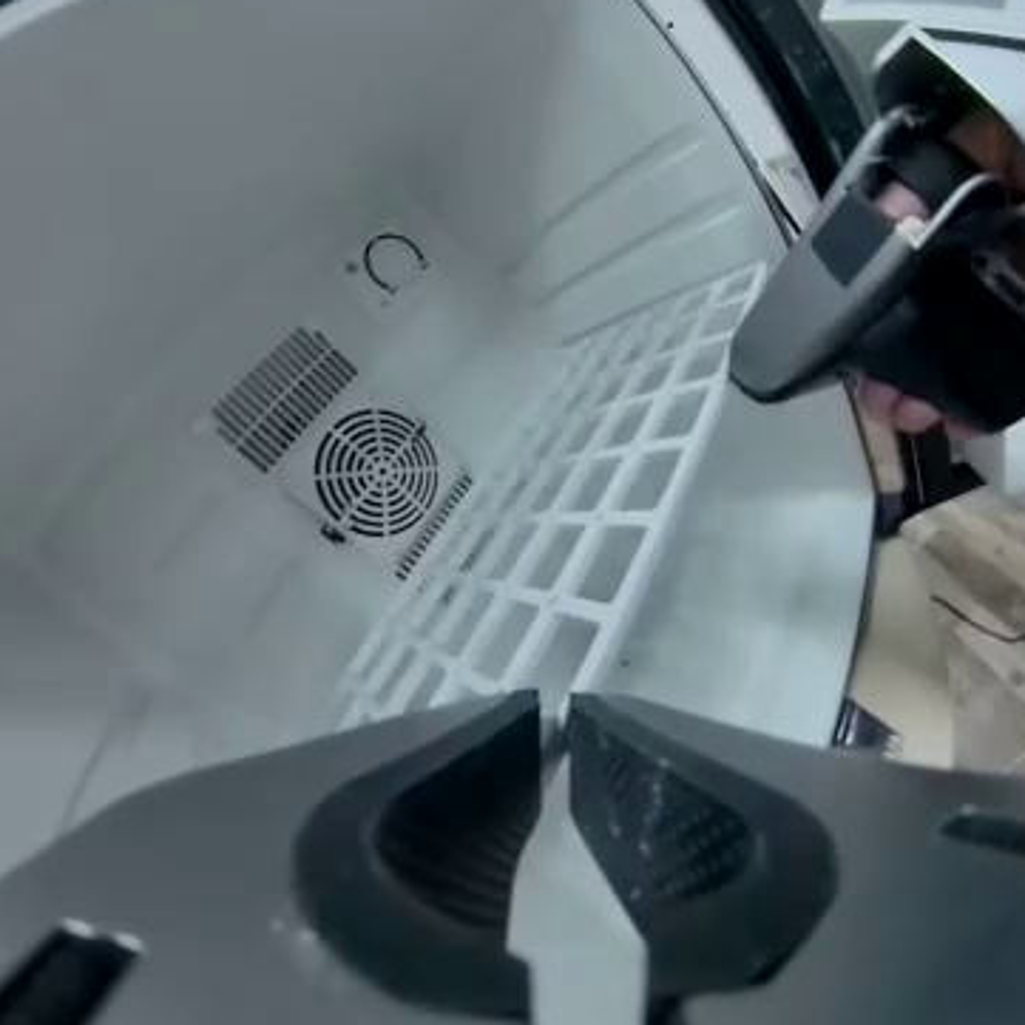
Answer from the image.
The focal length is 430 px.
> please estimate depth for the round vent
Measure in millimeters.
260
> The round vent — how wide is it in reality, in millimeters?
78
